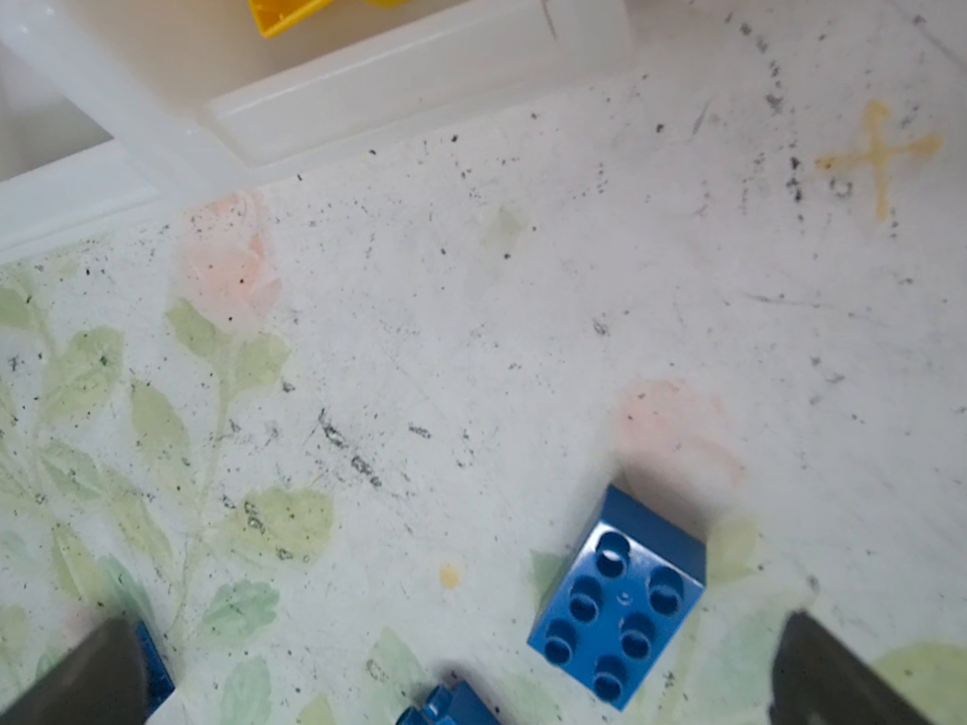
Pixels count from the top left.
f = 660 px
| required lateral move for the blue legos | Right |
| the blue legos forward offset from the fingertips along the approach axis | 65 mm |
